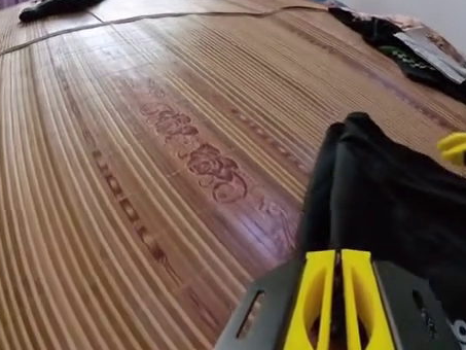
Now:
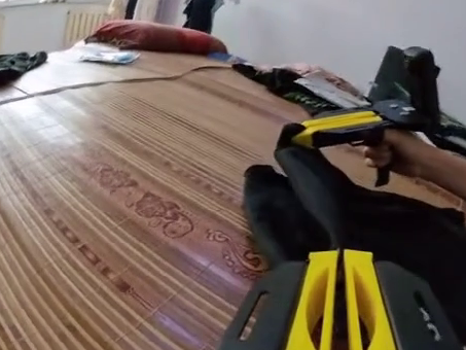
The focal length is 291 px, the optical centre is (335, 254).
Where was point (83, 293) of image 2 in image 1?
[113, 255]
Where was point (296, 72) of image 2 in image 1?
[397, 25]
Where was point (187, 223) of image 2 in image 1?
[241, 187]
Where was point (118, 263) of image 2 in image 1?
[157, 223]
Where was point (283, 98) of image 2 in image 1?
[378, 50]
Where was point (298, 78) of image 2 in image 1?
[398, 32]
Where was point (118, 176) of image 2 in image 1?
[178, 121]
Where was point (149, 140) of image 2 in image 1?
[221, 80]
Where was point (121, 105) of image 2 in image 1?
[200, 40]
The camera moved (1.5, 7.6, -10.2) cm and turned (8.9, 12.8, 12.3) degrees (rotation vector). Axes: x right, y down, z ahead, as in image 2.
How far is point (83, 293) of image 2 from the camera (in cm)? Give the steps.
Same point in image 1: (113, 255)
Lens distortion: too large to triangulate
Depth ≈ 40.9 cm
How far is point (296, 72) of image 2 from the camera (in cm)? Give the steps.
Same point in image 1: (397, 25)
Lens distortion: too large to triangulate
Depth ≈ 193.2 cm
